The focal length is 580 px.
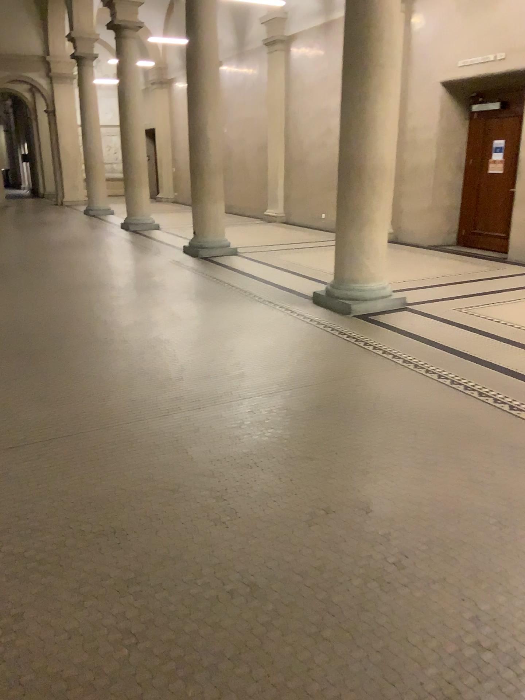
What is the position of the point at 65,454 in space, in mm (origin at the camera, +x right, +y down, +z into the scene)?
(-1037, 591, 3074)

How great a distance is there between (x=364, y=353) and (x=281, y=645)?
3.02 metres

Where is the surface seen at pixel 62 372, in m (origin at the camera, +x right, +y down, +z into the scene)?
(-1.43, 0.21, 4.18)

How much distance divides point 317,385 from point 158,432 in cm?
120

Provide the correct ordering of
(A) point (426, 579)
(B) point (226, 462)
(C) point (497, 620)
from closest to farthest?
(C) point (497, 620), (A) point (426, 579), (B) point (226, 462)

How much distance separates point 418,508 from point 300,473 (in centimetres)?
59

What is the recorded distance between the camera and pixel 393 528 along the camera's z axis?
2.46 meters

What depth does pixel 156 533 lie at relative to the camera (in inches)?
95.5

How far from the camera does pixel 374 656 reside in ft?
5.96

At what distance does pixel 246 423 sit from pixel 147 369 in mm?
1146

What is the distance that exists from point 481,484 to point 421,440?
49 centimetres

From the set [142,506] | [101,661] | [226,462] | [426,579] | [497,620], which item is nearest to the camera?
[101,661]

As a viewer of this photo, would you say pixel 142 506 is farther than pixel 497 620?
Yes

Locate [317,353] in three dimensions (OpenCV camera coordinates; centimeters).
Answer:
(45, 8, 464)

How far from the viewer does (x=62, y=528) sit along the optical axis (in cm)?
246

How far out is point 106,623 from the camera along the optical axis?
1958 millimetres

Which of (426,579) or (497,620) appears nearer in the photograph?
(497,620)

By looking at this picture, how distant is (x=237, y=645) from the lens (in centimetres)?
187

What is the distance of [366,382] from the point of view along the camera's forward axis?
4.05 m

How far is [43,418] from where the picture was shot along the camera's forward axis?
3480 mm

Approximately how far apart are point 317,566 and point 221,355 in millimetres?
2490

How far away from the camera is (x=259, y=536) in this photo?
241 cm
